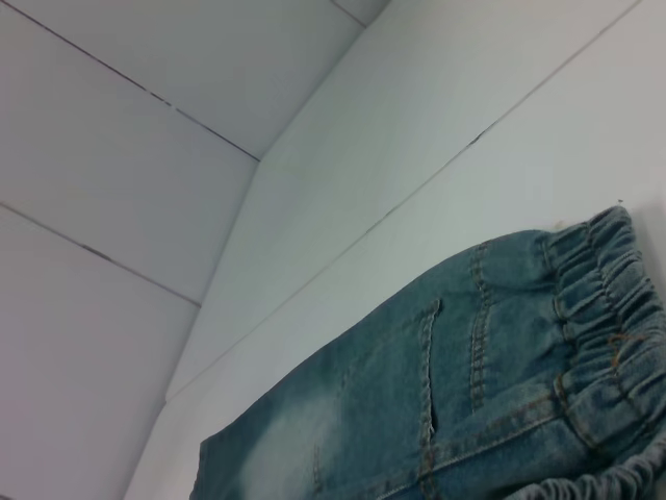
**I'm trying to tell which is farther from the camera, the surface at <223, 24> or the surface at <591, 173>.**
The surface at <223, 24>.

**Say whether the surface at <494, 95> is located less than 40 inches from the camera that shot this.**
Yep.

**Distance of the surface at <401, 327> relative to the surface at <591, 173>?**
6 inches.

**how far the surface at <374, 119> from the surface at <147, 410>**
22 inches.

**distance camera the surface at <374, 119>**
31 inches.

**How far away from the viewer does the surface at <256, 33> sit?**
44 inches.

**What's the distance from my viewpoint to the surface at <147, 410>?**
38 inches.

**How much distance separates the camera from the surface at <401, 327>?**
16 inches.

